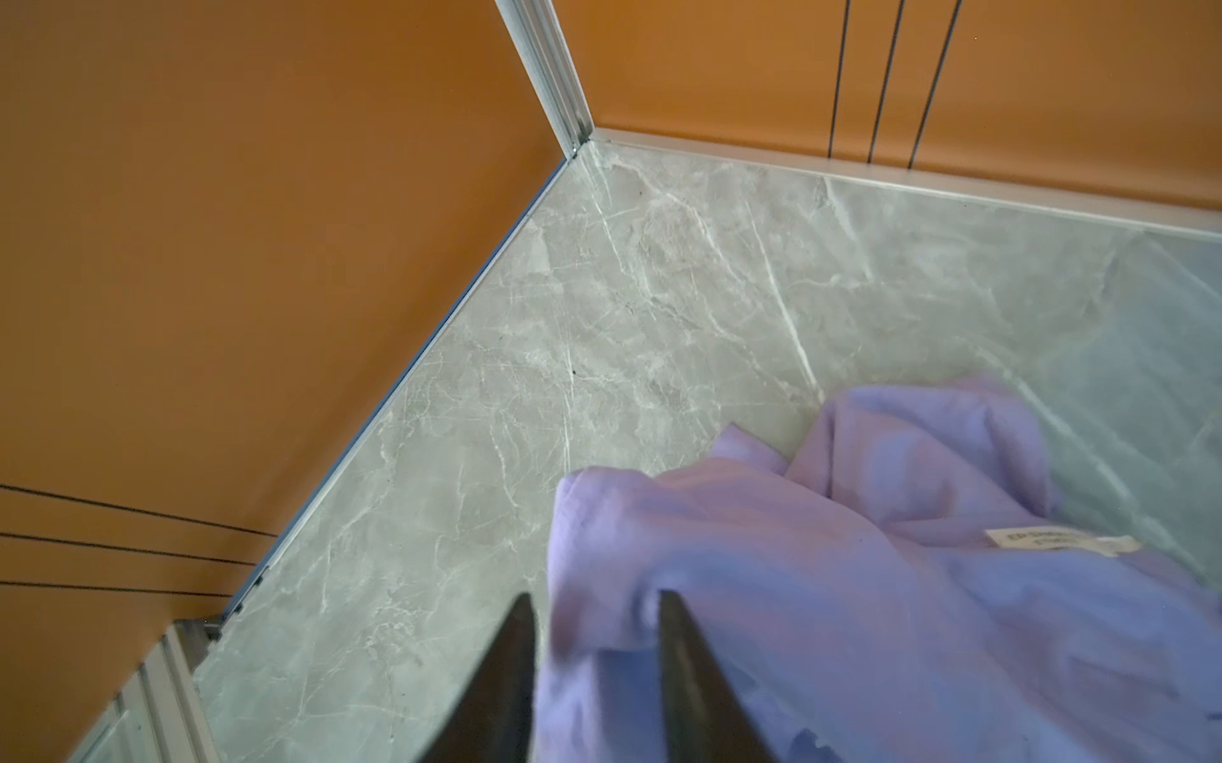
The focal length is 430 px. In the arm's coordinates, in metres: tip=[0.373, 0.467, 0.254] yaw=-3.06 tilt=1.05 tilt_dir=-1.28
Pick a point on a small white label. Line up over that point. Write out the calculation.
Small white label: pixel (1058, 542)
Going straight down, the gripper lands at: (613, 618)
Offset right in the image ≈ 0.161 m
Offset up in the image ≈ 0.029 m
Image right, in the arm's axes = (cos(yaw), sin(yaw)) = (cos(-3.06), sin(-3.06)) = (-0.997, -0.082)
Image up, in the arm's axes = (-sin(yaw), cos(yaw)) = (0.082, -0.997)
Move = offset right * image right + offset up * image up = 0.161 * (-0.997, -0.082) + 0.029 * (0.082, -0.997) = (-0.158, -0.042) m
New position = tip + move = (0.373, 0.467) + (-0.158, -0.042) = (0.215, 0.425) m
Length of the move = sqrt((-0.158)^2 + (-0.042)^2) = 0.163 m
Lined up already (within 0.02 m)? 0.163 >= 0.02, so no
